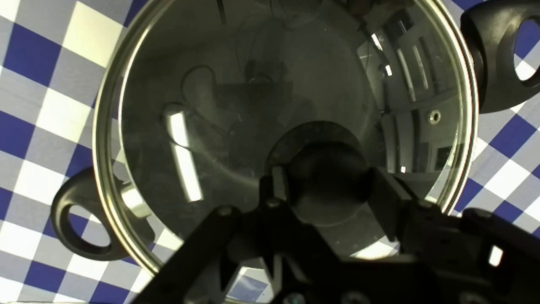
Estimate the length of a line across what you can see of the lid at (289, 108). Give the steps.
True size ≈ 23.1 cm
Endpoints: (94, 148), (471, 72)
Size in pixels = sqrt((471 - 94)^2 + (148 - 72)^2) = 385 px
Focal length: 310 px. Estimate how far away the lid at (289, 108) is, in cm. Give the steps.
Distance from the camera = focal length * true size / size in pixels = 310 * 23.1 / 385 = 18.6 cm
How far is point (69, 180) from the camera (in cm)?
23.4
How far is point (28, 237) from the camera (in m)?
0.374
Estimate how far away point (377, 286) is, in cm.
8.5
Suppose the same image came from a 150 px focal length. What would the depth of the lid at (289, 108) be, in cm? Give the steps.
Distance from the camera = focal length * true size / size in pixels = 150 * 23.1 / 385 = 9.0 cm
